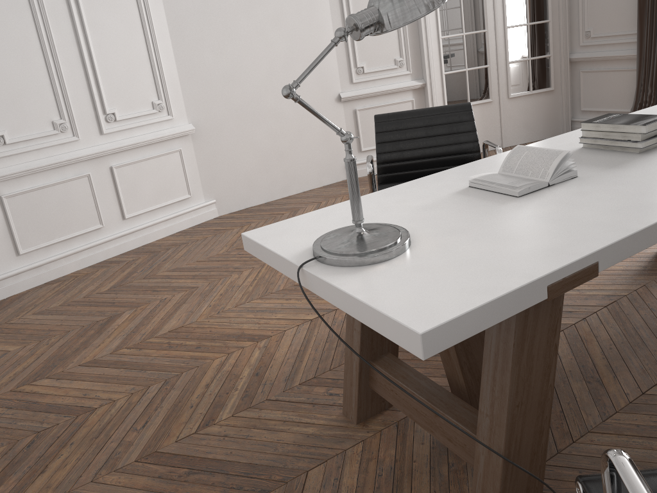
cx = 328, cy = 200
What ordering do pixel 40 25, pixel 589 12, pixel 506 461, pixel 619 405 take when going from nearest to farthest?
pixel 506 461 → pixel 619 405 → pixel 40 25 → pixel 589 12

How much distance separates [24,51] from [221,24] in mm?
1506

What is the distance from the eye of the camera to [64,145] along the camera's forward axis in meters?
3.90

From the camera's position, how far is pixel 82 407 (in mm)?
2346

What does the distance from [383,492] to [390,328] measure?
0.80 m

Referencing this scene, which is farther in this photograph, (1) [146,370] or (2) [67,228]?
(2) [67,228]

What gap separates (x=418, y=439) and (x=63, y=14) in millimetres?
3502

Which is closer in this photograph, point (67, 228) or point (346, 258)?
point (346, 258)

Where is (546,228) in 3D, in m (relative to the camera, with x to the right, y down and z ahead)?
(0.58, 0.07, 1.50)

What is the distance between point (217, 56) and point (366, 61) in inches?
55.5

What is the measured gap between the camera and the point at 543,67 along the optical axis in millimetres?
5694

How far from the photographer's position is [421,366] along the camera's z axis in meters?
2.28

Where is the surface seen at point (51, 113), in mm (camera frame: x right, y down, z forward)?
(-1867, -586, 3816)

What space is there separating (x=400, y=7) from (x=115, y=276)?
10.0ft

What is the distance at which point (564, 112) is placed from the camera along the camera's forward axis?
5.86m

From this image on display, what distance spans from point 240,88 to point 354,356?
10.7 ft

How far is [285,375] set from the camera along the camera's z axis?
2363mm

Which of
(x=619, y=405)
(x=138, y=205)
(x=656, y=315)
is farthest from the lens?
(x=138, y=205)

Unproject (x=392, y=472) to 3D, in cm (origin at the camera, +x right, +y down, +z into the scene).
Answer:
(20, 84, 176)

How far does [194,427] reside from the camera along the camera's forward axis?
6.92 ft

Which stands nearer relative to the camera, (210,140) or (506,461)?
(506,461)

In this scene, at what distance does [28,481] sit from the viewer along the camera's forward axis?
196 cm

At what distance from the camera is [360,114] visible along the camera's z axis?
5.35m
